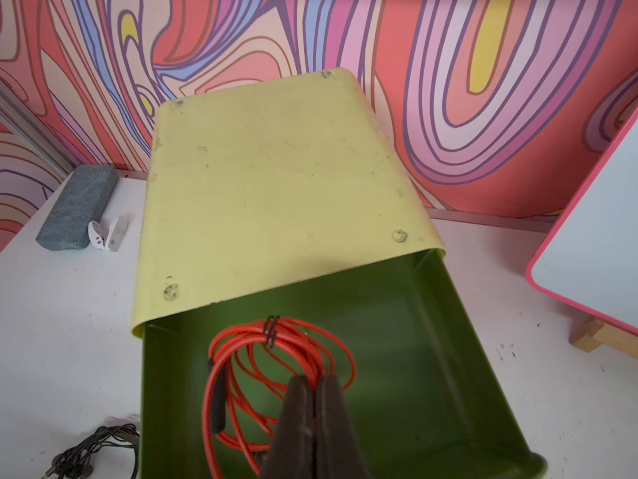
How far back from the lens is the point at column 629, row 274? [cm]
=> 27.6
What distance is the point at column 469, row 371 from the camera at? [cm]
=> 16.8
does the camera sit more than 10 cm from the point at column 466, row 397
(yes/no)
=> yes
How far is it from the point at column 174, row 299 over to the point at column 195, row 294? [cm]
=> 1.2
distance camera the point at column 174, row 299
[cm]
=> 15.0
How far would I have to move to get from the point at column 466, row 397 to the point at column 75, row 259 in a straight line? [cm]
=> 57.0
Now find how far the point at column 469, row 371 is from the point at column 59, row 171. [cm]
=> 78.8
